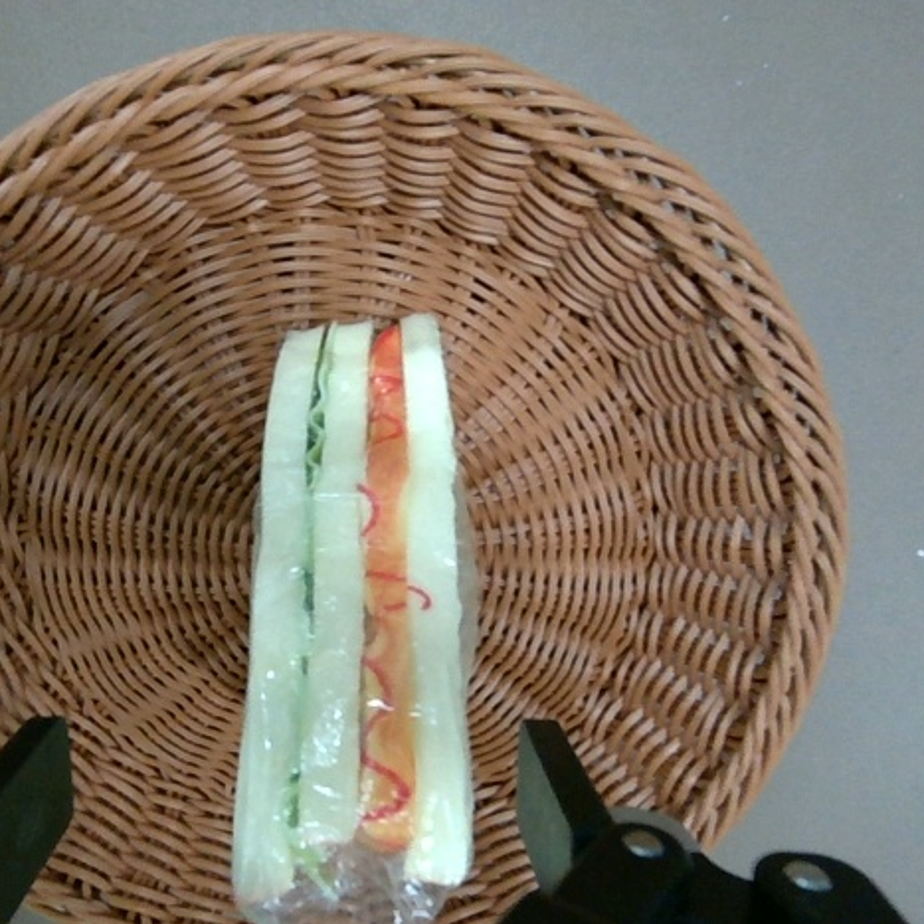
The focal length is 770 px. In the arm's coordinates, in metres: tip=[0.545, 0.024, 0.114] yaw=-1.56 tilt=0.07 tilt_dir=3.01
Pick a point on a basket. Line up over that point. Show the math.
Basket: at (16, 456)
Going straight down, the gripper lands at: (301, 724)
Offset right in the image ≈ -0.102 m
Offset up in the image ≈ 0.041 m
Image right, in the arm's axes = (cos(yaw), sin(yaw)) = (cos(-1.56), sin(-1.56)) = (0.011, -1.000)
Image up, in the arm's axes = (-sin(yaw), cos(yaw)) = (1.000, 0.011)
Move = offset right × image right + offset up × image up = -0.102 × (0.011, -1.000) + 0.041 × (1.000, 0.011) = (0.040, 0.102) m
New position = tip + move = (0.545, 0.024) + (0.040, 0.102) = (0.585, 0.126) m
Length of the move = √(0.040² + 0.102²) = 0.110 m
Lined up before the move (within 0.02 m)? 0.110 ≥ 0.02, so no
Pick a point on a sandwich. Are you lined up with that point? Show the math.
Sandwich: at (357, 624)
Going straight down, the gripper lands at: (301, 724)
Offset right in the image ≈ 0.012 m
Offset up in the image ≈ 0.017 m
Image right, in the arm's axes = (cos(yaw), sin(yaw)) = (cos(-1.56), sin(-1.56)) = (0.011, -1.000)
Image up, in the arm's axes = (-sin(yaw), cos(yaw)) = (1.000, 0.011)
Move = offset right × image right + offset up × image up = 0.012 × (0.011, -1.000) + 0.017 × (1.000, 0.011) = (0.017, -0.012) m
New position = tip + move = (0.545, 0.024) + (0.017, -0.012) = (0.562, 0.012) m
Length of the move = √(0.017² + (-0.012)²) = 0.021 m
Lined up (within 0.02 m)? 0.021 ≥ 0.02, so no
